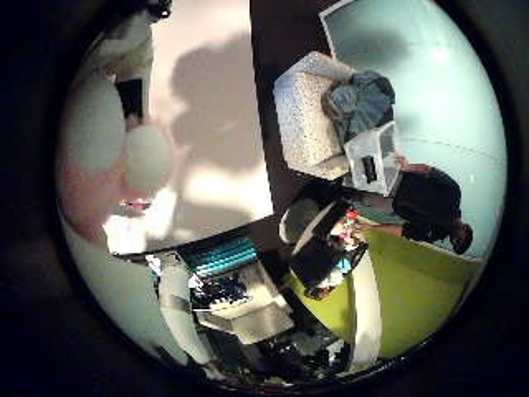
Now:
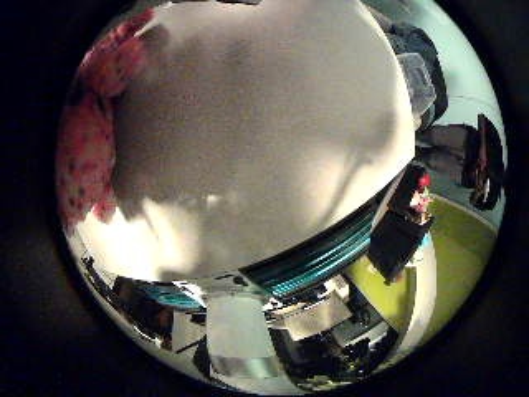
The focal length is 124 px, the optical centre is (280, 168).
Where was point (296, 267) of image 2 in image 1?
[206, 257]
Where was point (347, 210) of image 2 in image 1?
[214, 232]
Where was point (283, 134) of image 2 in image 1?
[186, 207]
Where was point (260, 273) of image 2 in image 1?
[187, 256]
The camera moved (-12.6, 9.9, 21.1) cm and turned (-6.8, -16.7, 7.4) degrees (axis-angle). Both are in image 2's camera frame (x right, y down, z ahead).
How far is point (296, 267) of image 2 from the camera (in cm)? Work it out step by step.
Same point in image 1: (206, 257)
Lens distortion: too large to triangulate
Depth by eye ≈ 16.9 cm
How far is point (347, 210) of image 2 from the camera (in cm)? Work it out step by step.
Same point in image 1: (214, 232)
Lens distortion: too large to triangulate
Depth by eye ≈ 11.0 cm
